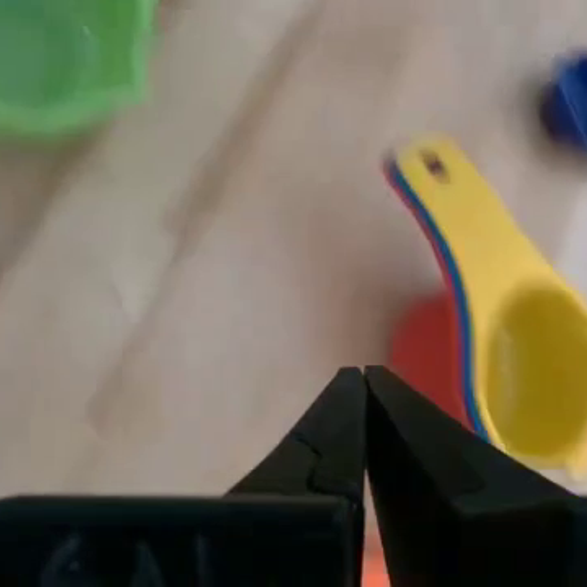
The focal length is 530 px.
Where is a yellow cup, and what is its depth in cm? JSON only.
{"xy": [530, 336], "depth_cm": 22.3}
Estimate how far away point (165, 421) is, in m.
0.19
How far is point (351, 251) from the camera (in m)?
0.23
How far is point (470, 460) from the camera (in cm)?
6.5
